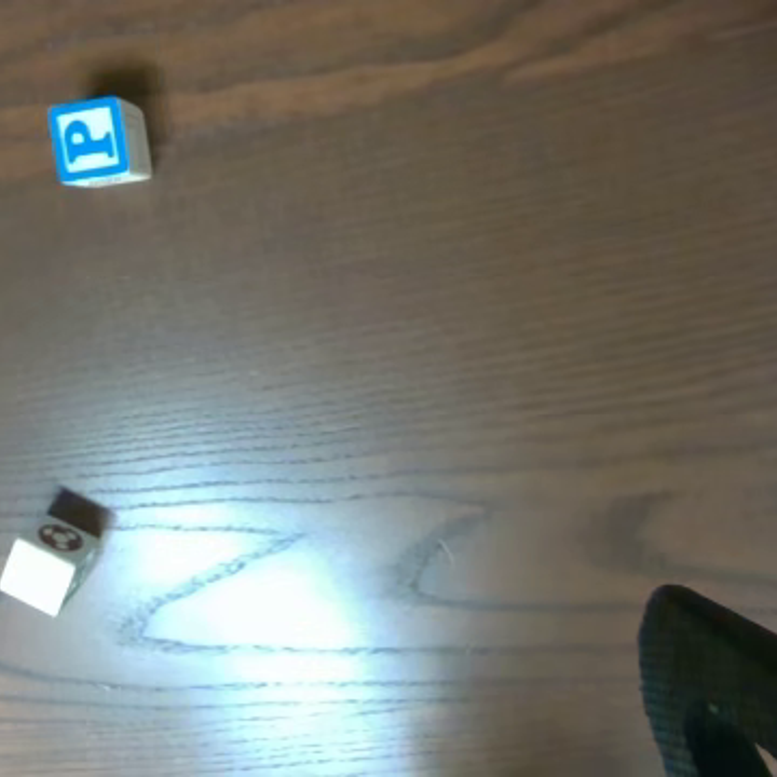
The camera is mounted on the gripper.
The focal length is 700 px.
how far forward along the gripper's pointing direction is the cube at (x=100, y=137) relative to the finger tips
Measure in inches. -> 8.5
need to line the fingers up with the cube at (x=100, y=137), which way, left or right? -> left
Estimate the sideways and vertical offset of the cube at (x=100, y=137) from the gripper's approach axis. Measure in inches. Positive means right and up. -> [-2.9, 1.8]
